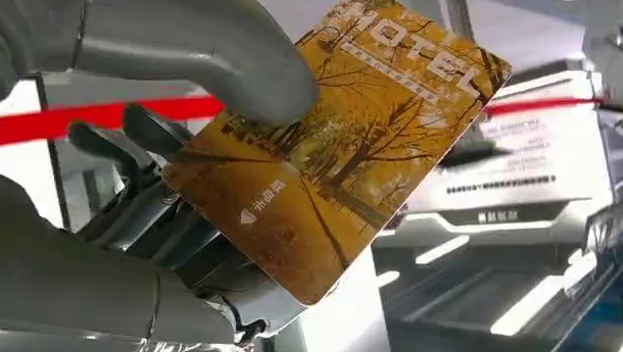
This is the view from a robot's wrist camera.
Q: Does the gap between the lens and the spot at (510, 199) exceed 15 feet? (yes/no)
A: Yes
Q: Tell me if the spot at (538, 202) is beyond 20 feet from the camera. (yes/no)
A: Yes
Q: Estimate how far from the lens the spot at (522, 204) is. Answer in feet. Answer in a sentence.
A: The picture puts the spot at (522, 204) at a depth of 24.8 feet.
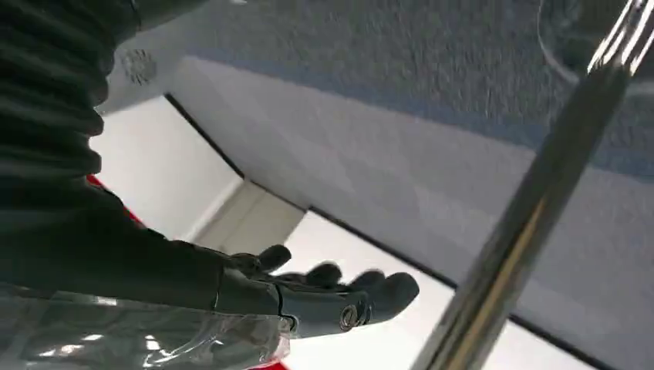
Q: Does the gap between the lens and the spot at (444, 301) exceed 5 feet? (yes/no)
A: Yes
Q: Tell me if the spot at (524, 163) is beyond 7.6 feet from the camera. (yes/no)
A: No
